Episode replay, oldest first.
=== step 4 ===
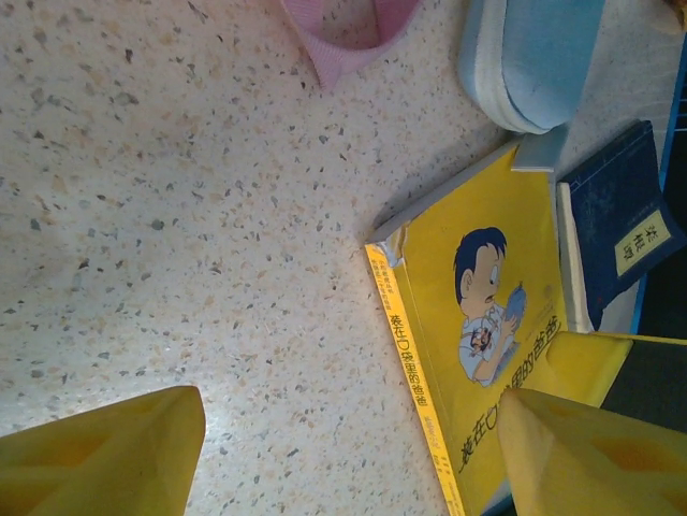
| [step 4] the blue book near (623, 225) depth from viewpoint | 371 mm |
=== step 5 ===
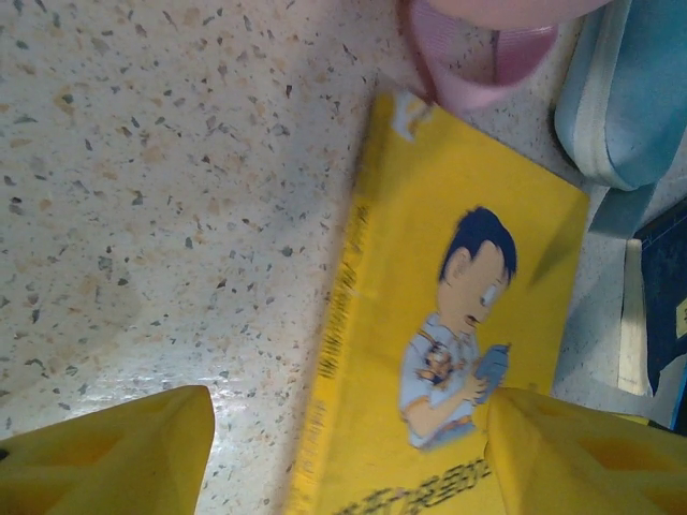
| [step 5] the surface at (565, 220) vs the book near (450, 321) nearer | the book near (450, 321) |
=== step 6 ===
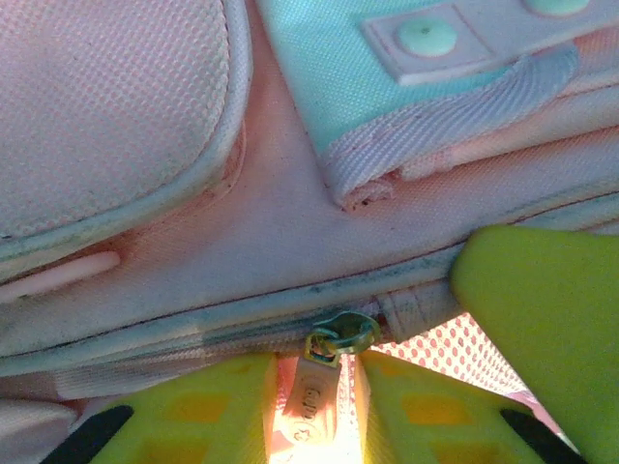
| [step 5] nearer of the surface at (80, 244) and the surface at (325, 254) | the surface at (80, 244) |
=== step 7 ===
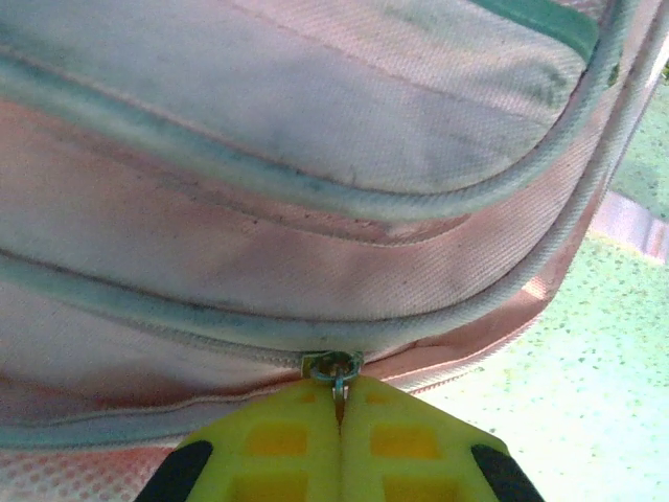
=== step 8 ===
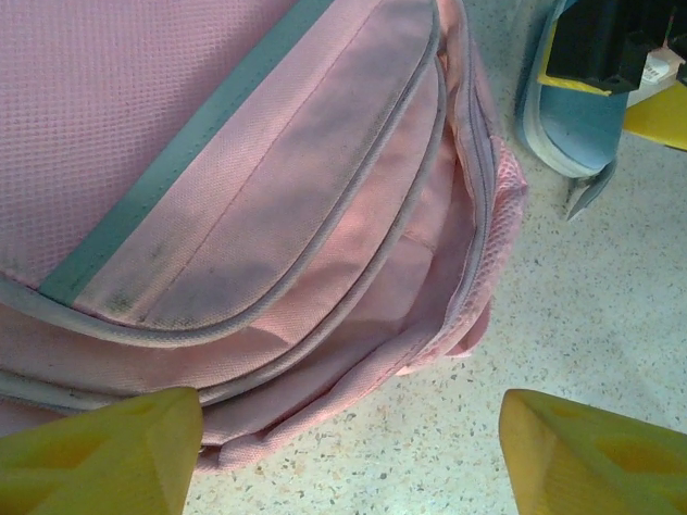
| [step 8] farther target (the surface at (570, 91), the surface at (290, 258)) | the surface at (570, 91) |
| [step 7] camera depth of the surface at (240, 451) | 62 mm |
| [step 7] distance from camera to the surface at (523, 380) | 231 mm |
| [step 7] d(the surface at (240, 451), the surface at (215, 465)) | 5 mm |
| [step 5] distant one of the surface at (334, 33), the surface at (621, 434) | the surface at (334, 33) |
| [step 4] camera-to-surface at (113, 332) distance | 124 mm |
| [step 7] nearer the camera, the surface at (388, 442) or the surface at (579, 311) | the surface at (388, 442) |
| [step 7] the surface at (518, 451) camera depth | 232 mm |
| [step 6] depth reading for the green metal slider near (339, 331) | 85 mm |
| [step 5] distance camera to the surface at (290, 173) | 128 mm |
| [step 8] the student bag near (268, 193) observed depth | 145 mm |
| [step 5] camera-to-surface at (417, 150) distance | 144 mm |
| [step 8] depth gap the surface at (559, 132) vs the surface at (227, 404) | 146 mm |
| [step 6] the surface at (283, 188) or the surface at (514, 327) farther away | the surface at (283, 188) |
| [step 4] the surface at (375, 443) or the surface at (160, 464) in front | the surface at (160, 464) |
